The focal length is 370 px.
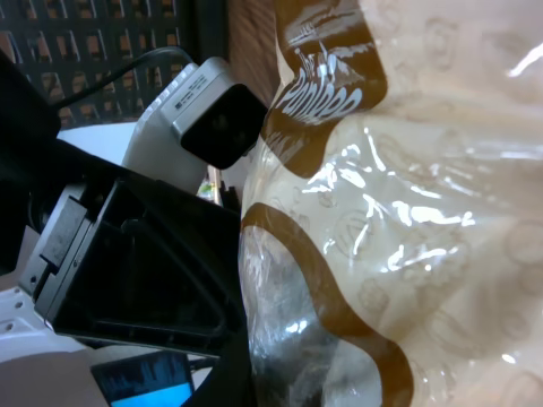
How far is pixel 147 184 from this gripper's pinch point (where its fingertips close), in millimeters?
91

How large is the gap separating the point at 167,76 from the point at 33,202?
20.8cm

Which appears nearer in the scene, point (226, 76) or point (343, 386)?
point (343, 386)

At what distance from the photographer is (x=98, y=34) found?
12.93 inches

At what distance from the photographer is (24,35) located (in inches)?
12.39

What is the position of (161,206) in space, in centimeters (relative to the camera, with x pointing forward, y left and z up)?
(14.7, 4.3, -0.1)

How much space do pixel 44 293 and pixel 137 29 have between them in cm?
26.9

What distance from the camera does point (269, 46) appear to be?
20.5 cm

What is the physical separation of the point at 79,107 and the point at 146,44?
0.092 m

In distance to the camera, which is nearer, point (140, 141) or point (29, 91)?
point (140, 141)

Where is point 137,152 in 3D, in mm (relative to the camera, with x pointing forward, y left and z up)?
(176, 62, 24)

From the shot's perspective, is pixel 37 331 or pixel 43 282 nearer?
pixel 43 282

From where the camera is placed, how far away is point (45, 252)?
0.154 metres

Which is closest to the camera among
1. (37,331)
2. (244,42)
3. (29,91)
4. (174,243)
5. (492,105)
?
(492,105)

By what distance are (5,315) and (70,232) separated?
0.764 ft

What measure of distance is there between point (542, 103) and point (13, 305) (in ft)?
1.274

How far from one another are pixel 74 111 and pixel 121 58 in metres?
0.073

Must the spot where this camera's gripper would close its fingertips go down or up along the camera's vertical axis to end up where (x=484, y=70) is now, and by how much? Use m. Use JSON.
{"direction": "up", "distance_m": 0.056}

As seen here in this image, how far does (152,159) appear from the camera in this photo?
0.179 meters

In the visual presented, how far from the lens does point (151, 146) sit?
0.583 ft

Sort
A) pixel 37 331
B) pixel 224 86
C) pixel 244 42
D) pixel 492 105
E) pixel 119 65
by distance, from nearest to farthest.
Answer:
pixel 492 105 < pixel 224 86 < pixel 244 42 < pixel 37 331 < pixel 119 65

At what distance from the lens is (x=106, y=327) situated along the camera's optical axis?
142mm

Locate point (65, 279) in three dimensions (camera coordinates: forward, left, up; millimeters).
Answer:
(144, 78, -29)

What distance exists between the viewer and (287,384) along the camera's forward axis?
62 mm

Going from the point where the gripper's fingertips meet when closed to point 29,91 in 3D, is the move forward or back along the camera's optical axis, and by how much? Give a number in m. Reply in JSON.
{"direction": "forward", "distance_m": 0.103}

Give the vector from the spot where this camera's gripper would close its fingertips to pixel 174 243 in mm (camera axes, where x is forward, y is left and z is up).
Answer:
(46, 43, 20)

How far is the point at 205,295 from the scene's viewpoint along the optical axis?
13.5cm
